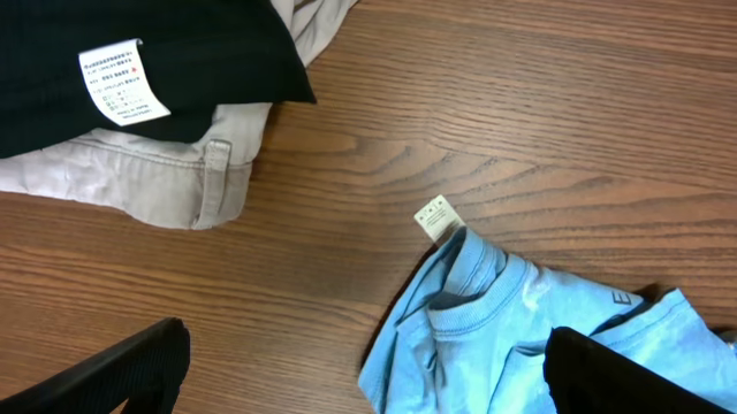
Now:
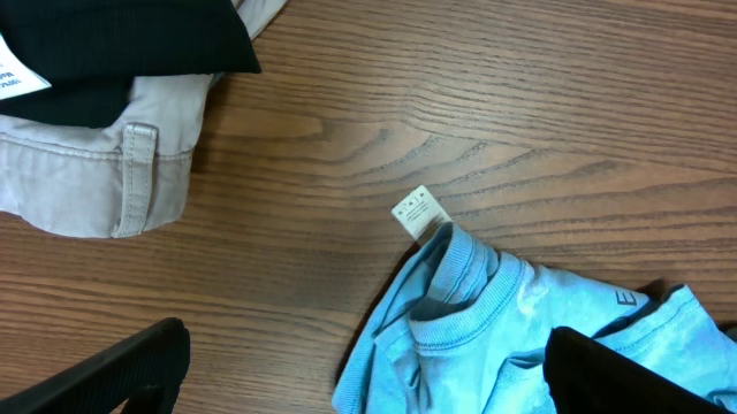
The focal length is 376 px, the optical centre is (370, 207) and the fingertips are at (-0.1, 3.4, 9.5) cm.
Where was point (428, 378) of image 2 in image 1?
[443, 359]
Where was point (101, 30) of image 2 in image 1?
[210, 73]
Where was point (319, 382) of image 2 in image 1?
[347, 365]
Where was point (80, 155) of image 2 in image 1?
[174, 164]
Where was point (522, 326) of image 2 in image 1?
[526, 318]
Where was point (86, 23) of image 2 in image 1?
[201, 69]
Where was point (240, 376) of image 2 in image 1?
[278, 357]
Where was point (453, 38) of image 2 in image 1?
[468, 70]
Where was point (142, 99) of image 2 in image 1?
[222, 120]
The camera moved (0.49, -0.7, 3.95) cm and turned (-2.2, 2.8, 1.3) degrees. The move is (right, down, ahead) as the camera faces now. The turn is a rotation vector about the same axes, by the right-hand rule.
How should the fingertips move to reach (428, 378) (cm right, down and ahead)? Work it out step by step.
Match in image 1: (443, 359)
Lens distortion: small
Corrected for the turn = (443, 359) rotated by (2.2, -2.8, -1.3) degrees = (426, 340)
Disparity in y = 340 - 378 = -38 px
Pixels from centre = 340 - 207 = 133 px
Depth = (focal length * move down - pixels from centre * move ahead) / disparity = (376 * (-0.7) - 133 * 3.95) / (-38) = (-263.2 - 525.35) / (-38) = -788.55 / (-38) = 20.8 cm
Right of the camera = (x - centre x) * depth / focal length = (428 - 370) * 20.8 / 376 = 3.2 cm
Down from the camera = (y - centre y) * depth / focal length = (378 - 207) * 20.8 / 376 = 9.5 cm
From the fingertips = (right, down, depth) - fingertips = (3.2, 9.5, 20.8) - (-0.1, 3.4, 9.5) = (3.3, 6.1, 11.3) cm
Between the fingers? no
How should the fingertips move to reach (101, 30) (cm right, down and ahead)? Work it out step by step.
Match in image 1: (210, 73)
Lens distortion: small
Corrected for the turn = (210, 73) rotated by (2.2, -2.8, -1.3) degrees = (182, 57)
Disparity in x = 182 - 101 = 81 px
Pixels from centre = 182 - 370 = -188 px
Depth = (focal length * move right - pixels from centre * move ahead) / disparity = (376 * 0.49 - (-188) * 3.95) / 81 = (184.24 - (-742.6)) / 81 = 926.84 / 81 = 11.4 cm
Right of the camera ~ -8.3 cm
Down from the camera ~ -5.5 cm
From the fingertips = (right, down, depth) - fingertips = (-8.3, -5.5, 11.4) - (-0.1, 3.4, 9.5) = (-8.2, -8.9, 1.9) cm
Between the fingers? no
